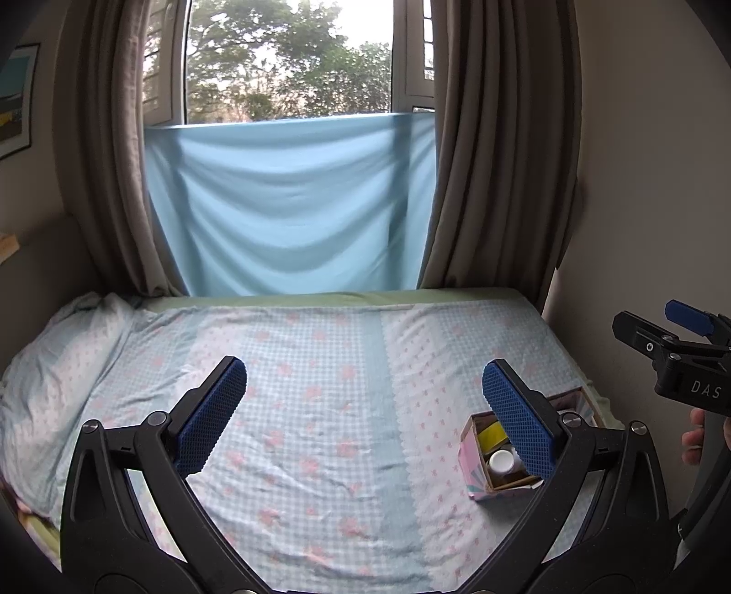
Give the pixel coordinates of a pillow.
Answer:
[50,366]

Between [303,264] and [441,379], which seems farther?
[303,264]

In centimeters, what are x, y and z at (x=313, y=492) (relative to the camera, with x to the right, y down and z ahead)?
(-10.4, 42.2, 43.3)

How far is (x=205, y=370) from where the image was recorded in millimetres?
678

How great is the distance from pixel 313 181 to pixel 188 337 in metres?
0.725

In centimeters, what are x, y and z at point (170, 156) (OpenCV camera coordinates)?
(-81.0, -50.7, 87.6)

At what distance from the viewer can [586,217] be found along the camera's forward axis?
0.779 m

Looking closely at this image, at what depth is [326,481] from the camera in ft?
1.498

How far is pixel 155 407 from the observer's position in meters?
0.540

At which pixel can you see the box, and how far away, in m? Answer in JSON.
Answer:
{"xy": [475, 462], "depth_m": 0.420}

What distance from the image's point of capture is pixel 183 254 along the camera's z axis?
43.57 inches

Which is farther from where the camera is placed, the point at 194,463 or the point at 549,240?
the point at 549,240

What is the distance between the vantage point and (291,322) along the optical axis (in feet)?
2.827

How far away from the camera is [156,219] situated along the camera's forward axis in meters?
0.942

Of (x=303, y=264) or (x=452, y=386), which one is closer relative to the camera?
(x=452, y=386)

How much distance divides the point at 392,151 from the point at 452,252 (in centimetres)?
44.5

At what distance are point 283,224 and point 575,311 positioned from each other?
4.025 feet

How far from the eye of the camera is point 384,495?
431 mm

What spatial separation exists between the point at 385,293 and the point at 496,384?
0.909 metres
